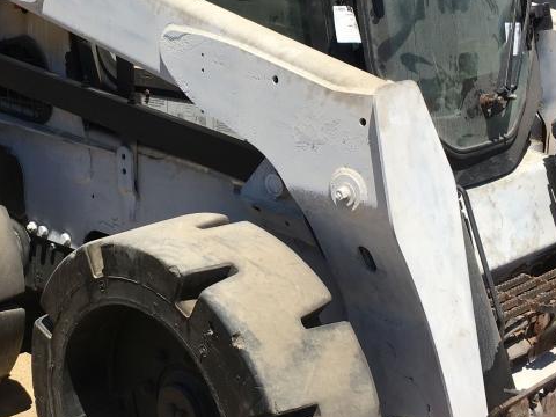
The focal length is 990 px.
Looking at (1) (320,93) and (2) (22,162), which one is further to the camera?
(2) (22,162)

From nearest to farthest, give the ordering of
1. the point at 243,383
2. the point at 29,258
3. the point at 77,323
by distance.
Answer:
the point at 243,383 < the point at 77,323 < the point at 29,258

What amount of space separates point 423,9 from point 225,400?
1.49 m

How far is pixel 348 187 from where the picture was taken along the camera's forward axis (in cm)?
265

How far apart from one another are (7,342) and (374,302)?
1.70 meters

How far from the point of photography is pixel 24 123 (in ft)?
13.9

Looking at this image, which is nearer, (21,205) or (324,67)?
(324,67)

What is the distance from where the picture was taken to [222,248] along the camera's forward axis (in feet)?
9.21

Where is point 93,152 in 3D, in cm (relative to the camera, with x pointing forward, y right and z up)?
(394, -75, 23)

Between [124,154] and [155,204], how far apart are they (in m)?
0.23

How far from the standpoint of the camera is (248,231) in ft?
9.61

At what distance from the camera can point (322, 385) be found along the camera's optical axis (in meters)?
2.64

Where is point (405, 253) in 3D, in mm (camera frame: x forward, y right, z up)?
(2660, 332, -115)

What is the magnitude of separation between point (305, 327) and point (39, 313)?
2.35m

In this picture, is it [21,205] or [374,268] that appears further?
[21,205]

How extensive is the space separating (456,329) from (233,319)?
2.16 ft

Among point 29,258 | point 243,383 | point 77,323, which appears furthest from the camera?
point 29,258

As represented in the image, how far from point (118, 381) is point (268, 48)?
1.27 meters

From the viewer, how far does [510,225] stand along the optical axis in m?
3.53

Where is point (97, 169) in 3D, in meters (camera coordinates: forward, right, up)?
(3.94, -0.73, 0.16)

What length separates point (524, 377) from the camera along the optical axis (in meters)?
3.38

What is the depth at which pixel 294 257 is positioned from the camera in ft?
9.29

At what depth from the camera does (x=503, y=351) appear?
3012 mm
